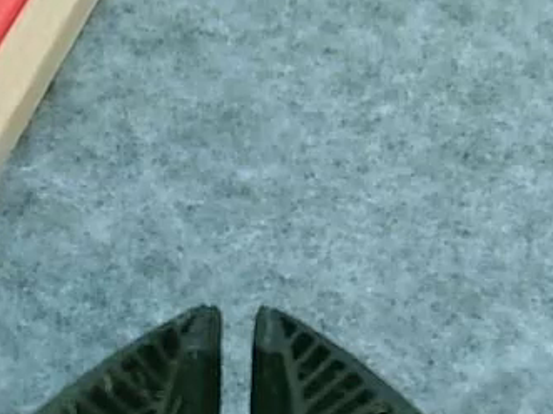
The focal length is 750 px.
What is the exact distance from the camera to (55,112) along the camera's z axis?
16.0cm

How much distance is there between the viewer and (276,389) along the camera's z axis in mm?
112

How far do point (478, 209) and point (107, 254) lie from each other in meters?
0.078

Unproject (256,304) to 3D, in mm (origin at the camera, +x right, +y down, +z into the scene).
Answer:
(-4, 20, 152)

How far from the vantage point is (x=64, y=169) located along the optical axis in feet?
0.513

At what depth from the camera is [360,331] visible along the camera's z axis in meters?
0.152

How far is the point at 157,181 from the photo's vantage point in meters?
0.157

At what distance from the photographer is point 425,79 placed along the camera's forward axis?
0.168m

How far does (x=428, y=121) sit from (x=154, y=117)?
0.196 feet

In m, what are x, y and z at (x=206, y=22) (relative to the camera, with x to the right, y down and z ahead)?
(-0.016, -0.041, 0.168)

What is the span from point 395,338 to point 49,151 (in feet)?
0.266

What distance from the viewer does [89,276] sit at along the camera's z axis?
0.151 m

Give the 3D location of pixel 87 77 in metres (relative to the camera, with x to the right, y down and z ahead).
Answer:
(-0.041, -0.028, 0.162)

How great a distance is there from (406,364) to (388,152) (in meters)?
0.045

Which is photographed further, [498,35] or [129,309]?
[498,35]

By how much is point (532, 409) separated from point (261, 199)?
68 millimetres

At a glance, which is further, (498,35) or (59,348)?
(498,35)

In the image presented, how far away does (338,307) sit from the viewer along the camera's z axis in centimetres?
15.3

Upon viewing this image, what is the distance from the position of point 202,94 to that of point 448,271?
0.064 meters

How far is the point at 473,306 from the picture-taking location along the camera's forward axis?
0.155m
